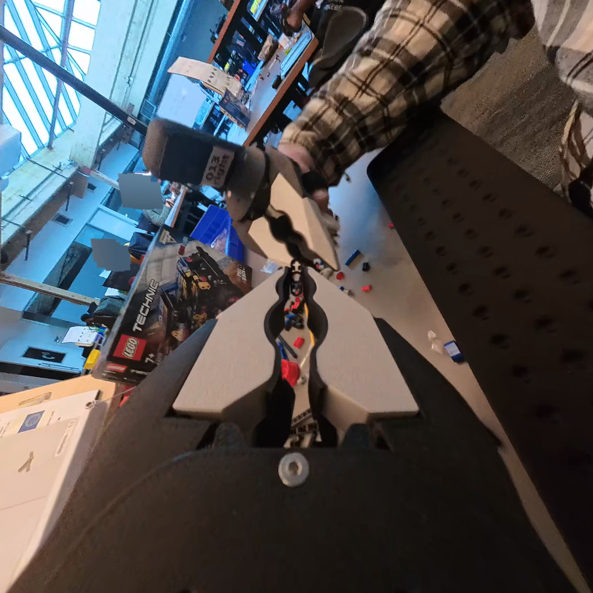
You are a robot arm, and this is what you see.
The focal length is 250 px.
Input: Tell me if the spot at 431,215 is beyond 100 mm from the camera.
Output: yes
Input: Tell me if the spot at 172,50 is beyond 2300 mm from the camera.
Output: yes
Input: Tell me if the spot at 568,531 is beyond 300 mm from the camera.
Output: no
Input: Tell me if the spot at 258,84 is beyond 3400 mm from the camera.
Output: no
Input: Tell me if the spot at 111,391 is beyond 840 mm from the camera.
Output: no
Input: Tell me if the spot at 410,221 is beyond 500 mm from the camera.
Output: no
